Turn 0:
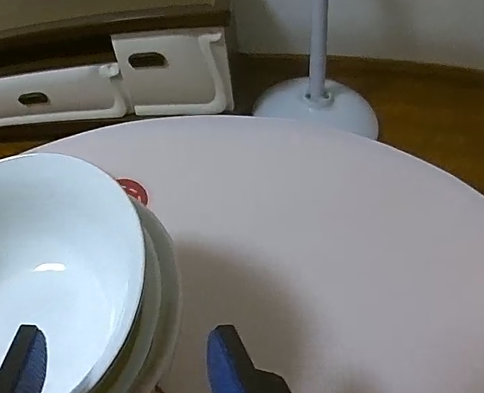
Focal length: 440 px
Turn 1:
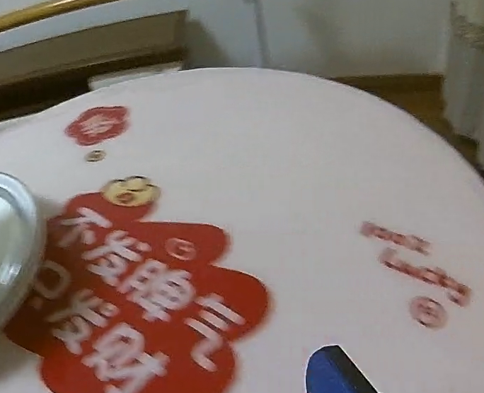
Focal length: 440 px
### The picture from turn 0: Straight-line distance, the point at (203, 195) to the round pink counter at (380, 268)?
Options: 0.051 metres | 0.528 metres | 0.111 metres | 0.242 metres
0.111 metres

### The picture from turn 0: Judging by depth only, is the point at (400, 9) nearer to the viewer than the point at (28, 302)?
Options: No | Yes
No

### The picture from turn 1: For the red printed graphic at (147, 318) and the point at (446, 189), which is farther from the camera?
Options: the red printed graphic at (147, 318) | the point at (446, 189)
the point at (446, 189)

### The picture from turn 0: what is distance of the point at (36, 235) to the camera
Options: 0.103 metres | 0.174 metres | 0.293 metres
0.174 metres

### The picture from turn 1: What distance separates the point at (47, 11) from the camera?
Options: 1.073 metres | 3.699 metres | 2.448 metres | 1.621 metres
1.073 metres

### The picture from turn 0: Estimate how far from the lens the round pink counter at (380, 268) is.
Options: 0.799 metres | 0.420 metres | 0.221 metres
0.221 metres

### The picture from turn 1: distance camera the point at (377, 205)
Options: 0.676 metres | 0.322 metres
0.322 metres

